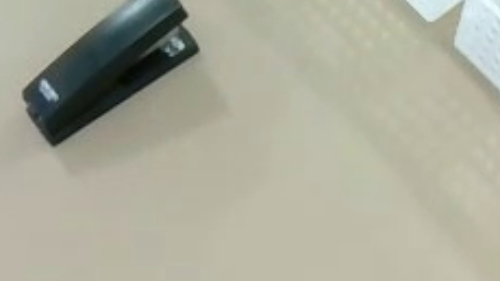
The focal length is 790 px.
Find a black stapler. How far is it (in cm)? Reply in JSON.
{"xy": [140, 40], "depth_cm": 47.8}
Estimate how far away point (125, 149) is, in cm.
49.6
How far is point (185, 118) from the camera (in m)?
0.510
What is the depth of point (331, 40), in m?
0.546
